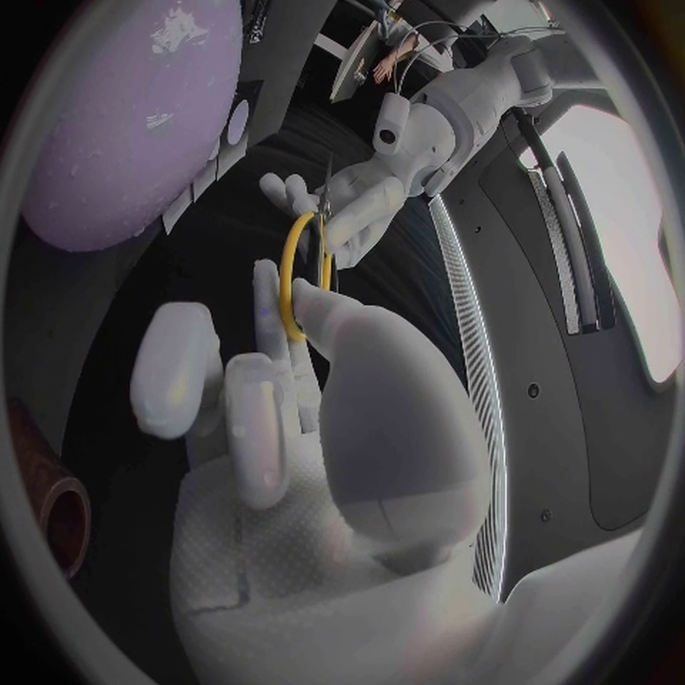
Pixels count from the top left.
Question: Estimate the camera's range to the point at x=455, y=348.
A) 0.63 m
B) 1.34 m
C) 0.29 m
Answer: B)

Question: Estimate the camera's range to the point at x=400, y=303.
A) 2.17 m
B) 1.11 m
Answer: B)

Question: Estimate the camera's range to the point at x=251, y=167.
A) 0.83 m
B) 0.28 m
C) 0.48 m
Answer: A)

Question: Estimate the camera's range to the point at x=384, y=260.
A) 1.17 m
B) 1.72 m
Answer: A)

Question: Estimate the camera's range to the point at x=491, y=320.
A) 0.62 m
B) 1.23 m
C) 2.45 m
Answer: B)

Question: Estimate the camera's range to the point at x=461, y=199.
A) 2.96 m
B) 1.84 m
Answer: B)

Question: Between the point at x=491, y=320 and the point at x=317, y=147, how far is it?
A) 3.98 m
B) 1.82 m
Answer: B)

